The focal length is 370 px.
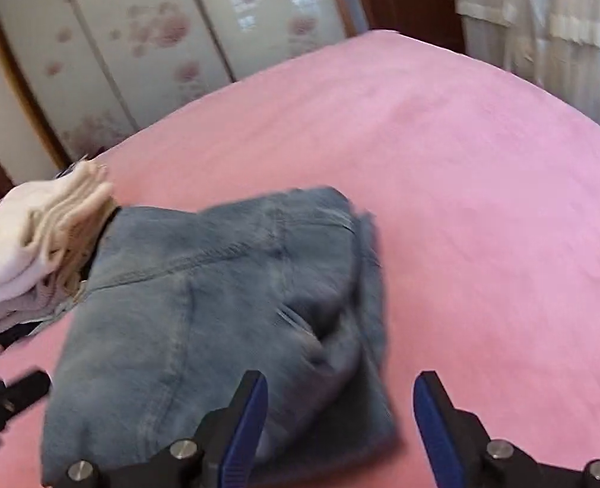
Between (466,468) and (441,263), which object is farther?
(441,263)

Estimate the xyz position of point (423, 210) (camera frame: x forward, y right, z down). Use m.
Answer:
(0.305, 0.107, -0.031)

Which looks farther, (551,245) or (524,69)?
(524,69)

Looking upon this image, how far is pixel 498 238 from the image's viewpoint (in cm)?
24.7

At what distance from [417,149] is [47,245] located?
1.659ft

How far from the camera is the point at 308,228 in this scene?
0.900 ft

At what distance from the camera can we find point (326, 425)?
0.171 metres

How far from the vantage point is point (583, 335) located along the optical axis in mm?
163

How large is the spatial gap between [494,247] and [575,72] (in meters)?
0.932

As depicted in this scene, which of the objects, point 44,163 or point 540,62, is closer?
point 540,62

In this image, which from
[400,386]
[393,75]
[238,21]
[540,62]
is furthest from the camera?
[238,21]

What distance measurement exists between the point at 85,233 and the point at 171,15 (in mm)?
1746

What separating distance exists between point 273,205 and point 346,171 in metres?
0.143

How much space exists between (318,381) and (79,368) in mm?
188

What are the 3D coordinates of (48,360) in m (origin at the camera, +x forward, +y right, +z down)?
(0.372, -0.332, 0.138)

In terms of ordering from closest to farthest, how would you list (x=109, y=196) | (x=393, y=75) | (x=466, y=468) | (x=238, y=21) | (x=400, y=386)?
(x=466, y=468)
(x=400, y=386)
(x=109, y=196)
(x=393, y=75)
(x=238, y=21)

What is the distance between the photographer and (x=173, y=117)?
4.258 ft

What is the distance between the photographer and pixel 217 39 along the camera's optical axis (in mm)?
1785

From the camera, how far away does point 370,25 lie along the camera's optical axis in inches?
89.05

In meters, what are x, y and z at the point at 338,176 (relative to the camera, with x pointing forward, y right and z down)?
(0.409, 0.043, -0.077)

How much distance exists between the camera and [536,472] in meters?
0.054

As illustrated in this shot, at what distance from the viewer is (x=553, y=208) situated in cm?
24.7

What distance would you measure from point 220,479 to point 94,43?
242.4 centimetres
